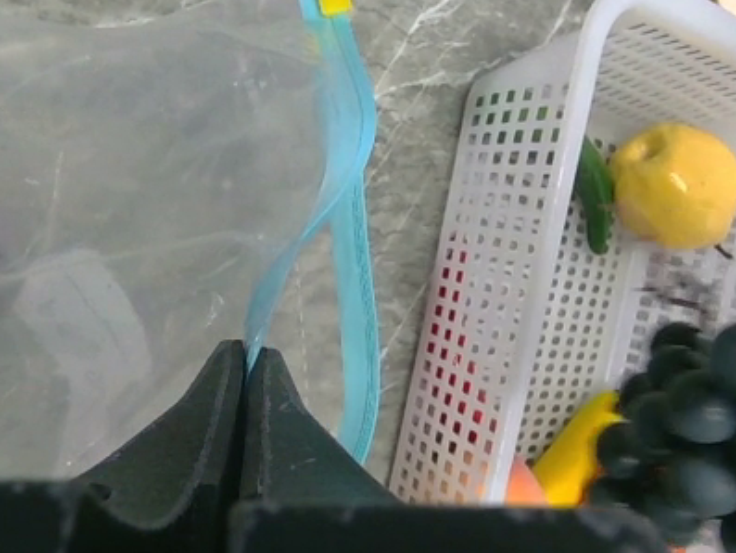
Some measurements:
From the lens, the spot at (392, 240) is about 40.5 centimetres away.
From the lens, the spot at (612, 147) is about 50.8 centimetres away.
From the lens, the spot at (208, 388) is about 11.4 centimetres away.
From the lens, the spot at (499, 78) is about 38.7 centimetres away.
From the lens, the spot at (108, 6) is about 28.7 centimetres away.
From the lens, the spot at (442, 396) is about 39.1 centimetres away.
